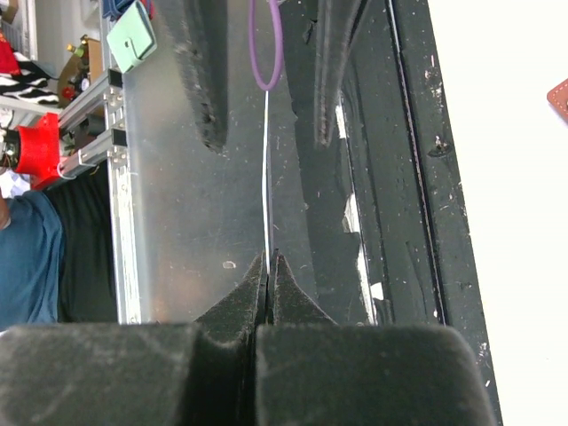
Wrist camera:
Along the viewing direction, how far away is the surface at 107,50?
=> In this image, the depth of the surface at 107,50 is roughly 667 millimetres.
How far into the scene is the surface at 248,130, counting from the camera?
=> The z-distance from the camera to the surface at 248,130 is 445 millimetres.
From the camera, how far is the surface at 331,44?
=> The surface at 331,44 is at a depth of 98 millimetres.
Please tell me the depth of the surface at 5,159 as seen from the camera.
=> From the lens, the surface at 5,159 is about 776 millimetres away.
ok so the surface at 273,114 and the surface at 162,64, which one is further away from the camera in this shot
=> Ranking the surface at 273,114 and the surface at 162,64 by depth, the farther comes out as the surface at 162,64.
